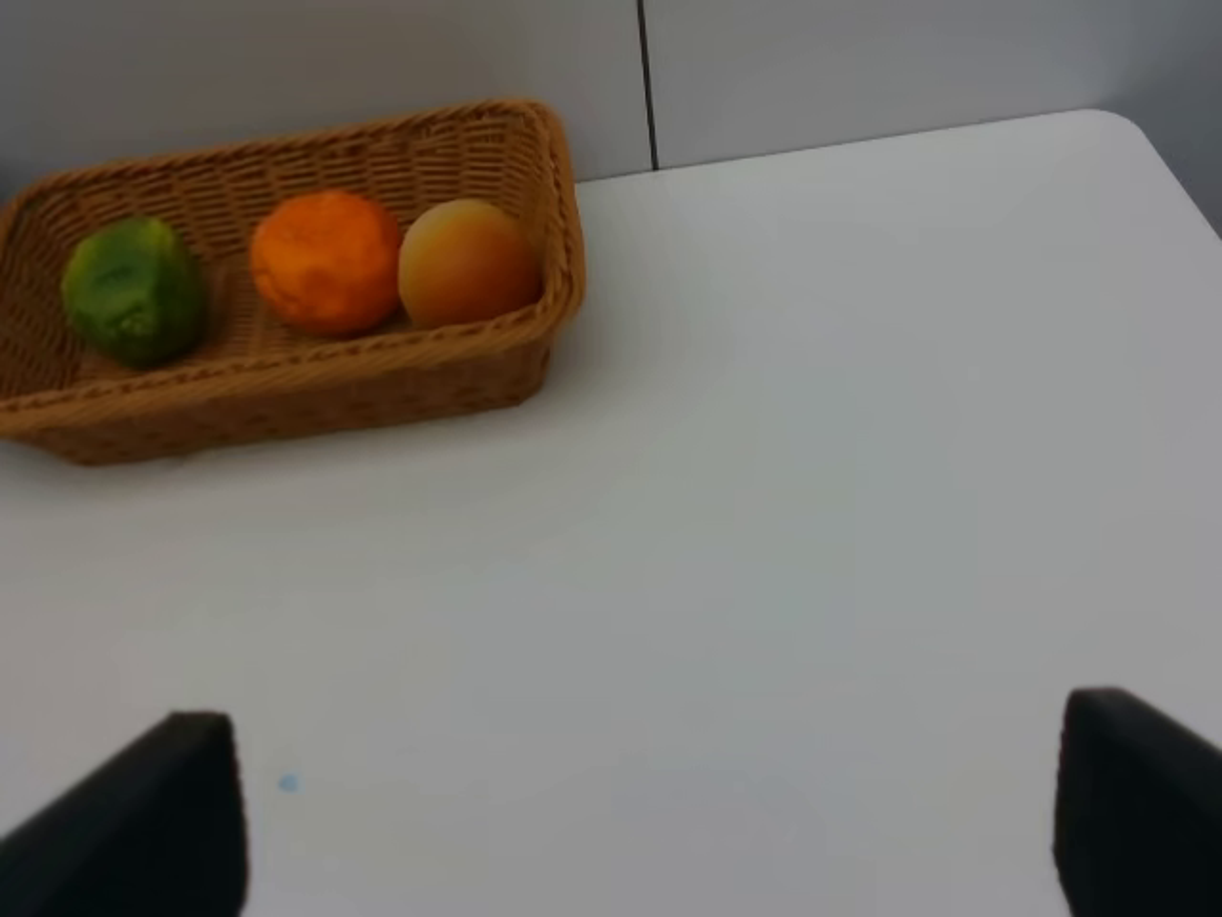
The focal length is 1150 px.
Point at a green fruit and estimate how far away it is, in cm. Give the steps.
Location: (134, 281)
Opposite edges: (73, 326), (198, 263)
Span in pixels = sqrt((198 - 73)^2 + (326 - 263)^2) = 140 px
Physical span: about 6.5 cm
Depth = focal length * physical span / span in pixels = 1150 * 6.5 / 140 = 53.4 cm
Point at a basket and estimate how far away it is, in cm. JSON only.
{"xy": [260, 381], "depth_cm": 48.9}
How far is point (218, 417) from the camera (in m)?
0.527
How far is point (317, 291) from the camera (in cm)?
54.8
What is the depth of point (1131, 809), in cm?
10.3
